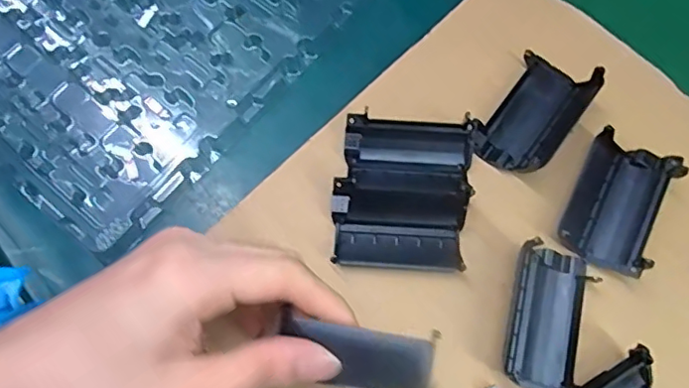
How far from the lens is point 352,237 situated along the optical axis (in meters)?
0.307

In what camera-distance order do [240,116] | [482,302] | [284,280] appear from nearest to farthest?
1. [284,280]
2. [482,302]
3. [240,116]

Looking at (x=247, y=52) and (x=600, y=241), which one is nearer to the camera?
(x=600, y=241)

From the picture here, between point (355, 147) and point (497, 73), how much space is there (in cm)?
9.5

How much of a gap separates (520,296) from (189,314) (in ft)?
0.565

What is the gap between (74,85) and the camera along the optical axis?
0.348 meters

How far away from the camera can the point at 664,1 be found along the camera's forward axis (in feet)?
3.695

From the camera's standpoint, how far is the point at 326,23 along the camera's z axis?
1.172ft

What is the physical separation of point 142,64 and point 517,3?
0.772 ft

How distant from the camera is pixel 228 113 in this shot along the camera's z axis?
331 mm

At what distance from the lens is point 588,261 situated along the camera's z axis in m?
0.305

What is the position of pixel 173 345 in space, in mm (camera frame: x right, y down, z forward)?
(-64, 57, 211)

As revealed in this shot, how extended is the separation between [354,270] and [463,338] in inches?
2.62

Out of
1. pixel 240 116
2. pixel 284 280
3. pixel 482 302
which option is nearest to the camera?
pixel 284 280

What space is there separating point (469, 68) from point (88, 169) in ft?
0.763

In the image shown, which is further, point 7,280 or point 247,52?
point 247,52

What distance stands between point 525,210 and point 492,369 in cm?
8.8

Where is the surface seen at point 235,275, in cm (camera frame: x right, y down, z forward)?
(-4.2, 3.1, 21.7)

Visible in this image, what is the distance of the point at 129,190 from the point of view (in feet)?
1.062

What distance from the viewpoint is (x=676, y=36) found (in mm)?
1160

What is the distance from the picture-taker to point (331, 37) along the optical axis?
355mm

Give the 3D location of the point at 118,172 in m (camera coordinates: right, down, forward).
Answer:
(-0.133, -0.013, 0.331)

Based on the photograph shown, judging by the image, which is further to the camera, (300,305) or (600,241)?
(600,241)
